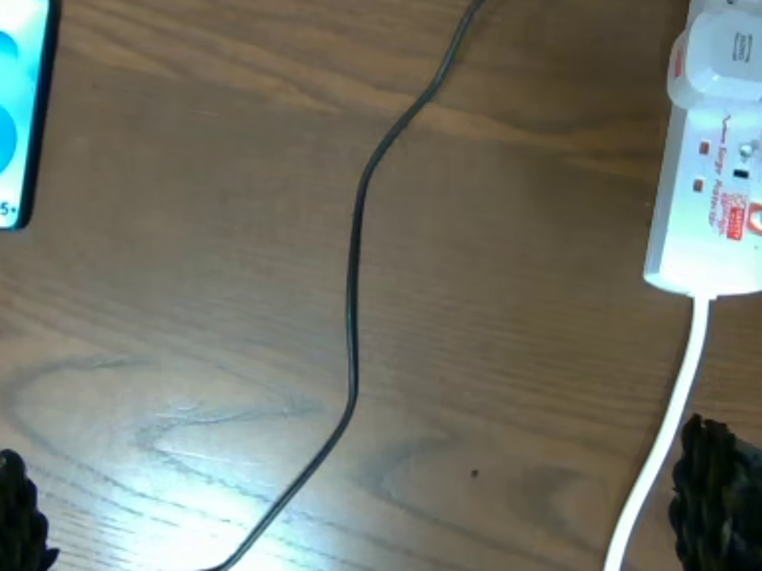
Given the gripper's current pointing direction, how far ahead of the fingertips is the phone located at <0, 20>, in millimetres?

366

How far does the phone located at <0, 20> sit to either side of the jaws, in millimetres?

left: 221

